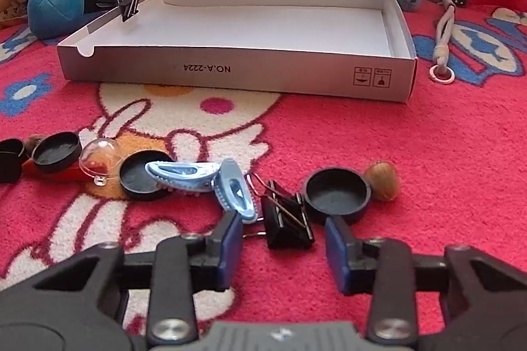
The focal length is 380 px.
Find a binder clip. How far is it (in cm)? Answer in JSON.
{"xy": [286, 226], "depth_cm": 16.8}
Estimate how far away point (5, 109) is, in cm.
27.9
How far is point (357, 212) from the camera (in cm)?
18.0
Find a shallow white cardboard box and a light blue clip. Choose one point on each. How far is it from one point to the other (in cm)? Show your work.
Shallow white cardboard box: at (303, 38), depth: about 37.9 cm
Light blue clip: at (230, 185), depth: about 19.3 cm
Difference in the image plane: about 13.0 cm
Depth difference = 37.9 - 19.3 = 18.6 cm
Straight-line distance = sqrt(difference in the image plane^2 + depth difference^2) = sqrt(13.0^2 + 18.6^2) = 22.7 cm
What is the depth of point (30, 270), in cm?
14.8
